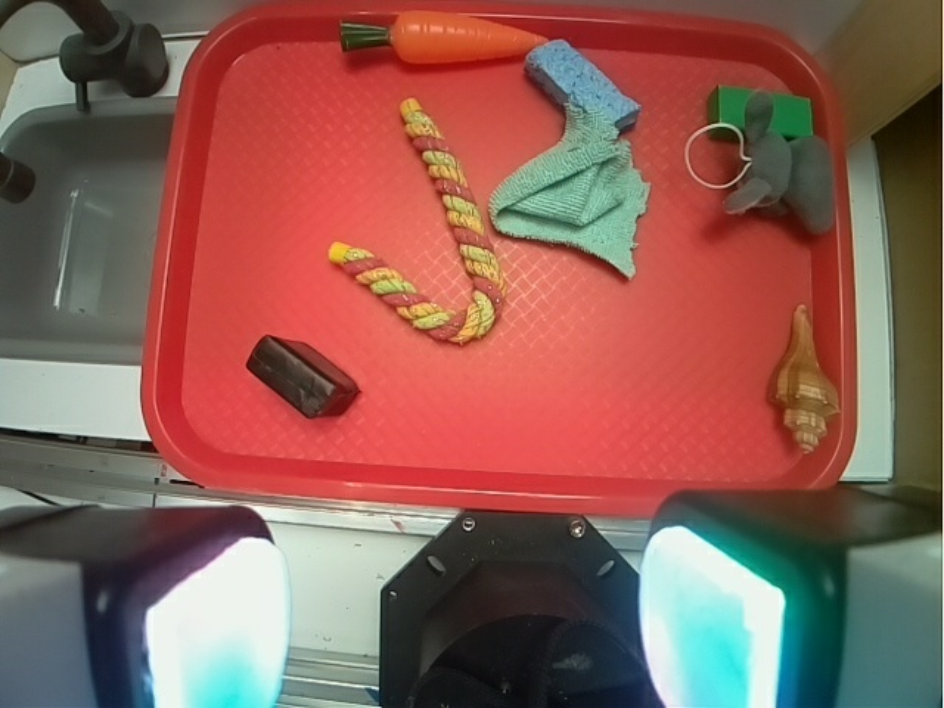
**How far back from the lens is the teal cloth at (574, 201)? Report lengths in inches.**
12.2

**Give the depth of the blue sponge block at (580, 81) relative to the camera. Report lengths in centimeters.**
31.3

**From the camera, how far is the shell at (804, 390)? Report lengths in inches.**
11.0

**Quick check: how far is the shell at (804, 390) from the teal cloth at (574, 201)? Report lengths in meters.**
0.181

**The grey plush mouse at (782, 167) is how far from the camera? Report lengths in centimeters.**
28.6

